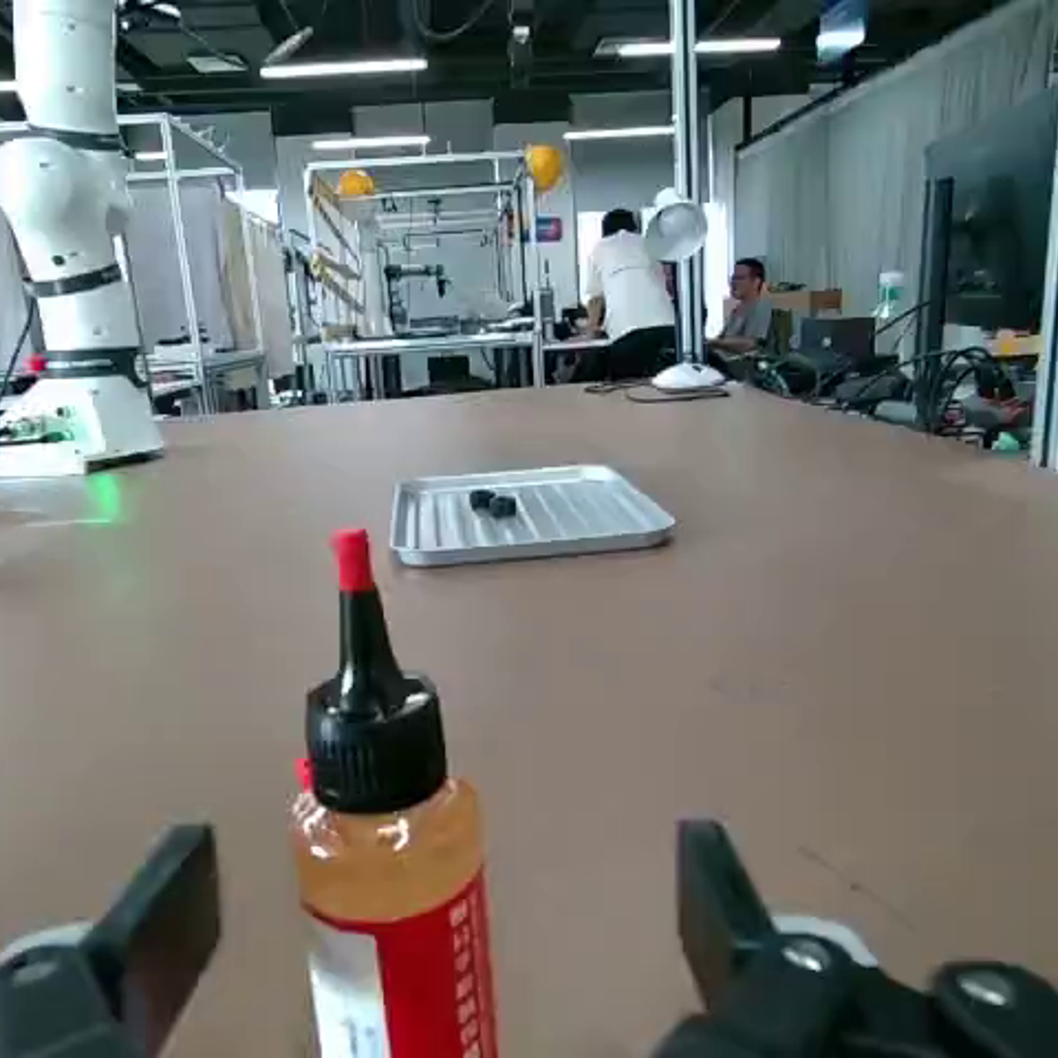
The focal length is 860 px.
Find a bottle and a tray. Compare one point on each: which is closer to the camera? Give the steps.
Bottle: at (389, 832), depth ~ 13.2 cm
Tray: at (574, 508), depth ~ 68.2 cm
Compare the depths: 13.2 < 68.2
Closer to the camera: bottle
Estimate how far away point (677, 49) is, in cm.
166.3
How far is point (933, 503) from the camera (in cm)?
64.7
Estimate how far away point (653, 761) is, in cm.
31.3
